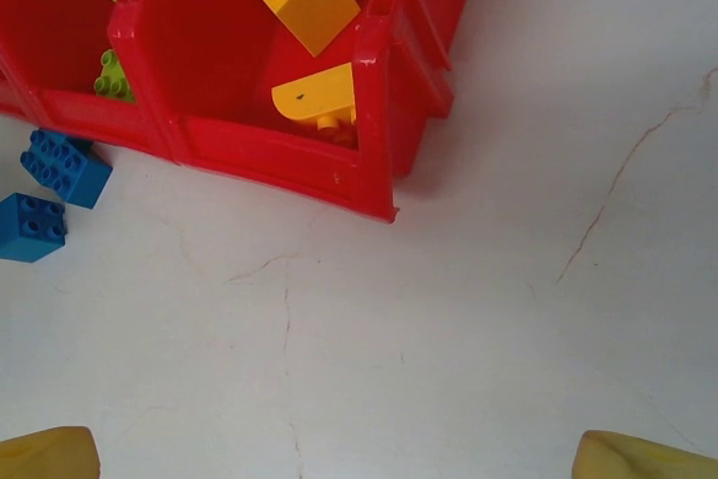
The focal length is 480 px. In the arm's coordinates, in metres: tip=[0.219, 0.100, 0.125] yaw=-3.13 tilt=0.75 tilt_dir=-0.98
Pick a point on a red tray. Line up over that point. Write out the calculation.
Red tray: at (271, 157)
Going straight down, the gripper lands at: (463, 398)
Offset right in the picture ≈ -0.068 m
Offset up in the picture ≈ 0.099 m
Picture right, in the arm's axes = (cos(yaw), sin(yaw)) = (cos(-3.13), sin(-3.13)) = (-1.000, -0.012)
Picture up, in the arm's axes = (-sin(yaw), cos(yaw)) = (0.012, -1.000)
Move = offset right × picture right + offset up × picture up = -0.068 × (-1.000, -0.012) + 0.099 × (0.012, -1.000) = (0.069, -0.098) m
New position = tip + move = (0.219, 0.100) + (0.069, -0.098) = (0.288, 0.002) m
Distance to move = √(0.069² + (-0.098)²) = 0.120 m
Lined up already (within 0.02 m)? 0.120 ≥ 0.02, so no
